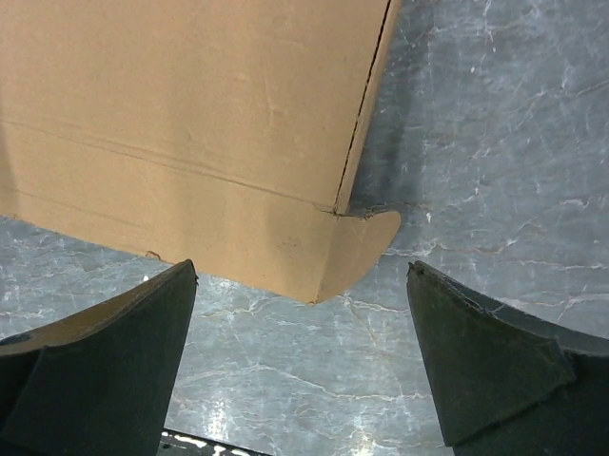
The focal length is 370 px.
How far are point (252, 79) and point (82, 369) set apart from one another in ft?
0.489

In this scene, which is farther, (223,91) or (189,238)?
(189,238)

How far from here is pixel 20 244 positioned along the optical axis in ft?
0.951

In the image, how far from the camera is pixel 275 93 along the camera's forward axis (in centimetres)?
18.0

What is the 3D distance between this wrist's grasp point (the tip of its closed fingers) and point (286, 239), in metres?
0.047

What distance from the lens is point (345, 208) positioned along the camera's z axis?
188 mm

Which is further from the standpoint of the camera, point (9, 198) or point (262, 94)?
point (9, 198)

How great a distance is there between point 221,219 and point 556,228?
7.98 inches

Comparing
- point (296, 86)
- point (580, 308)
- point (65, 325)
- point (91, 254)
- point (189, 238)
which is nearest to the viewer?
point (65, 325)

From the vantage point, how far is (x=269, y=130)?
18.4 centimetres

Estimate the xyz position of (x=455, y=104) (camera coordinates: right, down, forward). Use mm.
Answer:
(92, -77, 226)

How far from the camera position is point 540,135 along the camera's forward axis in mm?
221

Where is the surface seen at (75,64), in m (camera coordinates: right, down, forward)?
(-0.120, -0.087, 0.193)

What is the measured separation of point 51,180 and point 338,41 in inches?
7.01

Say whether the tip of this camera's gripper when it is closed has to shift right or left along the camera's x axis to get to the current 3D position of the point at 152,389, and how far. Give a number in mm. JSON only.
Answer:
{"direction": "left", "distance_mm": 42}

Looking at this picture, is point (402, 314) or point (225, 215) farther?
point (402, 314)

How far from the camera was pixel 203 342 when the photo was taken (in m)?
0.279

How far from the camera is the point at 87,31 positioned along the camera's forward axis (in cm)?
18.9

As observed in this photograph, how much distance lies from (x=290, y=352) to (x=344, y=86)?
0.186 meters

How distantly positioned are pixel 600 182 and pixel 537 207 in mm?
37

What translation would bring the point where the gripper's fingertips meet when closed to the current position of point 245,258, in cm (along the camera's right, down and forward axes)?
(-3.1, -0.1, 5.4)

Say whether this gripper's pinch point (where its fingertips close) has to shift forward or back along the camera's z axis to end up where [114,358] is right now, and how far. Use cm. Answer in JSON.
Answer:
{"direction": "back", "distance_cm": 6.4}

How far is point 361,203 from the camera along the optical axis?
244mm

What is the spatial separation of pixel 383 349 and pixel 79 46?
257 mm

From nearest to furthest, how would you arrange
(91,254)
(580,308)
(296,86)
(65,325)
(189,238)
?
(65,325) → (296,86) → (189,238) → (580,308) → (91,254)

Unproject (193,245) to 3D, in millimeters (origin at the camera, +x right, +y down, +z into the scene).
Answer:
(-62, 9, 208)

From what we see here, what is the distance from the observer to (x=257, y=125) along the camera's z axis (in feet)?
0.605
